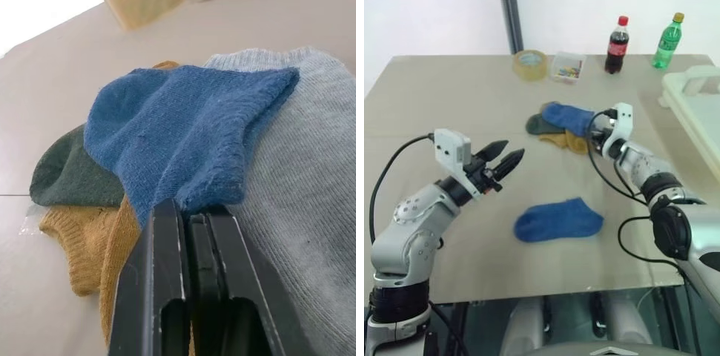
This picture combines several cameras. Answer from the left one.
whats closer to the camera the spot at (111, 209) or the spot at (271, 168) the spot at (271, 168)
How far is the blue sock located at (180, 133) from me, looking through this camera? 0.131 m
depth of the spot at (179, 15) 0.315 m
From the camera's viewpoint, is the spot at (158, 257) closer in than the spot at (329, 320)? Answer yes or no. yes
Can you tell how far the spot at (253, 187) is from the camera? 0.101 m
